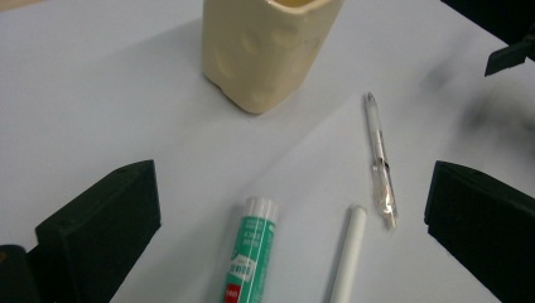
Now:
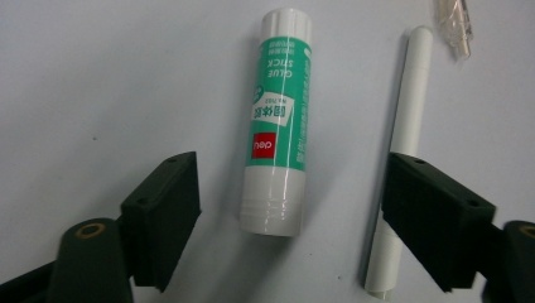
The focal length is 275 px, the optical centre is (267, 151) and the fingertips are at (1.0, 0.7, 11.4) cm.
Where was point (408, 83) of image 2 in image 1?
[346, 249]
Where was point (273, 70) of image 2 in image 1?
[246, 239]
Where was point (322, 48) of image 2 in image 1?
[287, 216]
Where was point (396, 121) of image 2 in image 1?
[336, 279]
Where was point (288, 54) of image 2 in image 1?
[256, 230]
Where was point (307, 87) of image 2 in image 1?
[268, 253]
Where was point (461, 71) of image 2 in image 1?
[392, 238]
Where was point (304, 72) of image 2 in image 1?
[267, 242]
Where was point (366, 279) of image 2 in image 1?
out of view
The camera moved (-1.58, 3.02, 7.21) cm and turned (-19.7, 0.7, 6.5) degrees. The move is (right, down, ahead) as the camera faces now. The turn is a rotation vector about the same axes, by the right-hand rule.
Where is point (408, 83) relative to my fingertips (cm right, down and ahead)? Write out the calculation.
Match in image 1: (346, 249)
Lens distortion: small
Corrected for the turn = (346, 249) rotated by (19.7, -0.7, -6.5) degrees = (343, 142)
Parallax in x = 343 − 408 = -65 px
Pixels from centre = 343 − 267 = 76 px
Depth = (focal length × move right − pixels from centre × move ahead) / parallax = (275 × (-1.58) − 76 × 7.21) / (-65) = (-434.5 − 547.96) / (-65) = -982.46 / (-65) = 15.1 cm
Right of the camera = (x − centre x) × depth / focal length = (408 − 267) × 15.1 / 275 = 7.7 cm
Down from the camera = (y − centre y) × depth / focal length = (83 − 151) × 15.1 / 275 = -3.7 cm
From the fingertips = (right, down, depth) − fingertips = (7.7, -3.7, 15.1) − (1.0, 0.7, 11.4) = (6.7, -4.4, 3.7) cm
Between the fingers? no
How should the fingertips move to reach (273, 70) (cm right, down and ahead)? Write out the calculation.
Match in image 1: (246, 239)
Lens distortion: small
Corrected for the turn = (246, 239) rotated by (19.7, -0.7, -6.5) degrees = (248, 144)
Parallax in y = 144 − 70 = 74 px
Pixels from centre = 144 − 151 = -7 px
Depth = (focal length × move down − pixels from centre × move ahead) / parallax = (275 × 3.02 − (-7) × 7.21) / 74 = (830.5 − (-50.47)) / 74 = 880.97 / 74 = 11.9 cm
Right of the camera = (x − centre x) × depth / focal length = (273 − 267) × 11.9 / 275 = 0.3 cm
Down from the camera = (y − centre y) × depth / focal length = (70 − 151) × 11.9 / 275 = -3.5 cm
From the fingertips = (right, down, depth) − fingertips = (0.3, -3.5, 11.9) − (1.0, 0.7, 11.4) = (-0.7, -4.2, 0.5) cm
Between the fingers? no
